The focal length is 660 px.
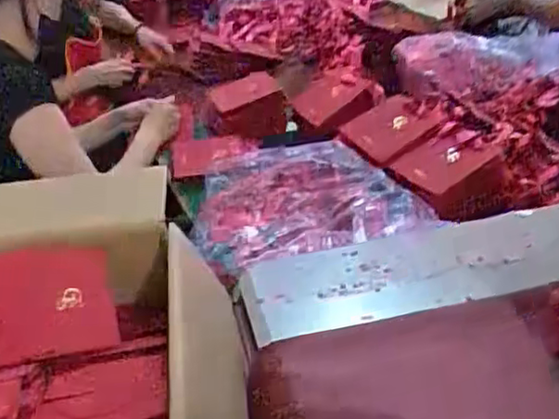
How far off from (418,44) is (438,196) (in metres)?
0.469

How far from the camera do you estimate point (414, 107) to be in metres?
1.219

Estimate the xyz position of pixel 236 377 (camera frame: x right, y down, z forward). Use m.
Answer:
(-0.057, 0.228, 0.893)

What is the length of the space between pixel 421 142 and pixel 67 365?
2.126ft

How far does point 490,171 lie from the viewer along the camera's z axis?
1047mm

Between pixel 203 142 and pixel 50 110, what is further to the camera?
pixel 203 142

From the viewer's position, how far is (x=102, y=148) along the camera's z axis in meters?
1.544

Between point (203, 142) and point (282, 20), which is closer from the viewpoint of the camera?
point (203, 142)

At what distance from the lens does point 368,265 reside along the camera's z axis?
1.937 feet

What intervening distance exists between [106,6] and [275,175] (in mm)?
822

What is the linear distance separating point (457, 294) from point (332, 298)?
0.365ft

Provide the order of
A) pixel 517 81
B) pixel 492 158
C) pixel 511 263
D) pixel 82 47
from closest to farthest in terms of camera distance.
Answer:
pixel 511 263
pixel 492 158
pixel 517 81
pixel 82 47

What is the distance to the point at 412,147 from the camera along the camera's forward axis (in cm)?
109.9

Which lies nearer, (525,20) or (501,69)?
(501,69)

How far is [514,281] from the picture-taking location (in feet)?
1.903

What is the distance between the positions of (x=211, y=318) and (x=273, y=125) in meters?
0.592

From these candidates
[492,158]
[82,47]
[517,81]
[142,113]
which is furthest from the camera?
[82,47]

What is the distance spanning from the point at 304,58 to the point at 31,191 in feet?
2.739

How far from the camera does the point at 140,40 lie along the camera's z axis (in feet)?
6.010

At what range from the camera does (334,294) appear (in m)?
0.562

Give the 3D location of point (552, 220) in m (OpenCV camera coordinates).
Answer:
(0.269, 0.011, 0.634)

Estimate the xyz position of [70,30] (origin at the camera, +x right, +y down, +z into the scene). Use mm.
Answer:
(-529, -456, 1698)

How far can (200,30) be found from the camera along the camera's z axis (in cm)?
200.6
